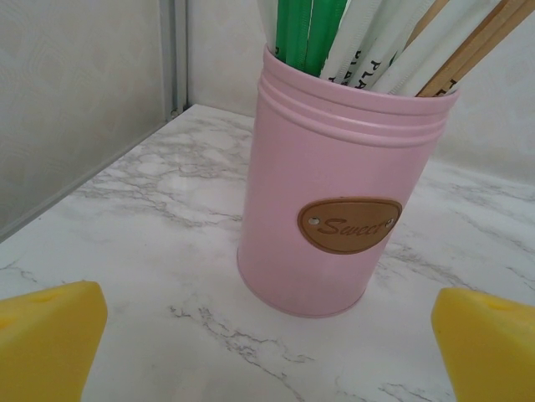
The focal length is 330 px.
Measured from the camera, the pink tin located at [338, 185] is 16.0 cm away.
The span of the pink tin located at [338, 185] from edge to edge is 9.0 cm.
